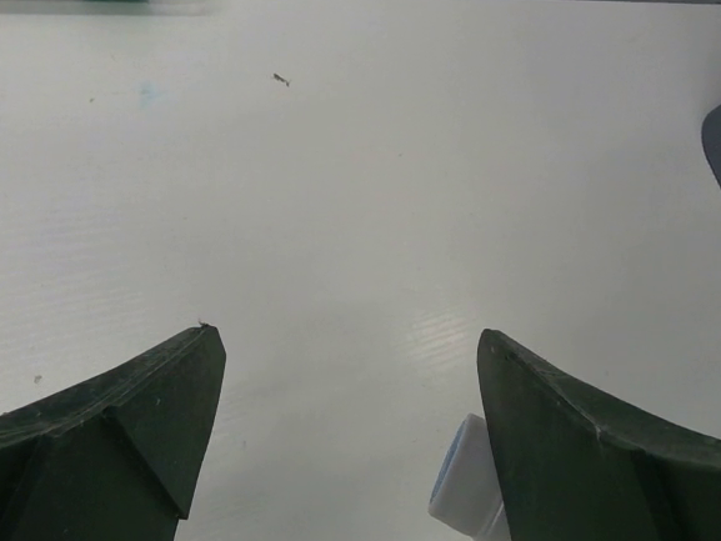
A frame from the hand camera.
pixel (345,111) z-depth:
37 cm
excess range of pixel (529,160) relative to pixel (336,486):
13 cm
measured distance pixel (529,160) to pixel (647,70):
20 cm
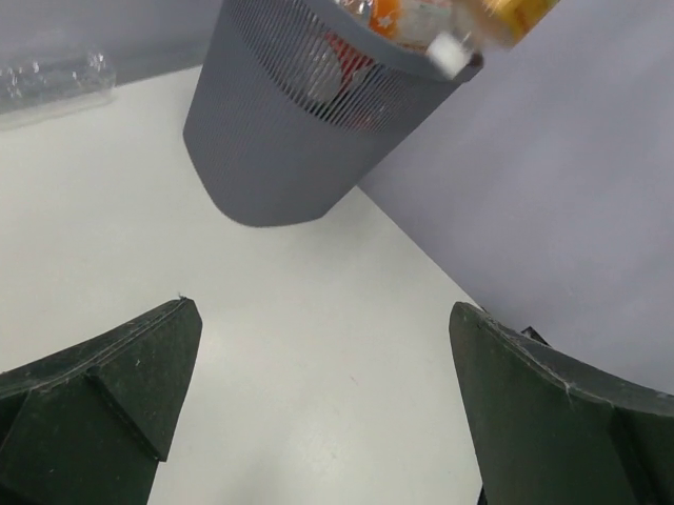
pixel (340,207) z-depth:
72 cm
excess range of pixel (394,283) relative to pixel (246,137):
18 cm
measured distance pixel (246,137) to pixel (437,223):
41 cm
